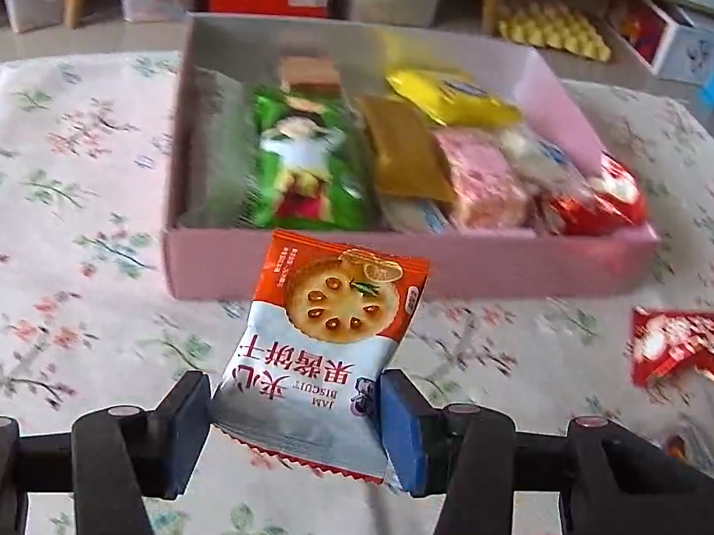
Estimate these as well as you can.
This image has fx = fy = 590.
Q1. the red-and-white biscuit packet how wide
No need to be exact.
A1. approximately 0.04 m

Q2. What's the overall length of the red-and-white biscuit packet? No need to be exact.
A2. approximately 0.06 m

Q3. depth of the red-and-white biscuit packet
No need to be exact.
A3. approximately 0.16 m

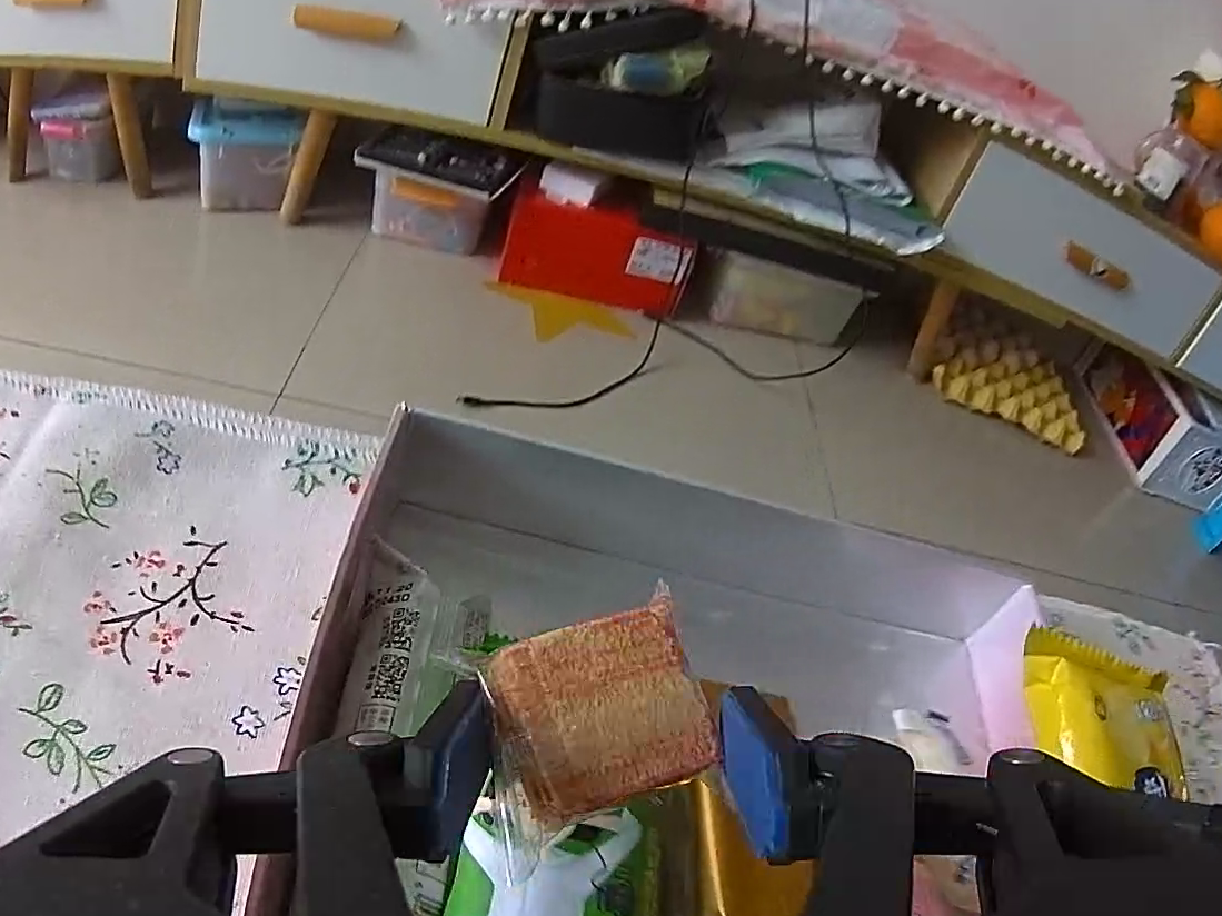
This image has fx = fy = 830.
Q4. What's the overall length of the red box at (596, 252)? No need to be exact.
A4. approximately 0.22 m

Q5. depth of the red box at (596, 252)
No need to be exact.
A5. approximately 0.95 m

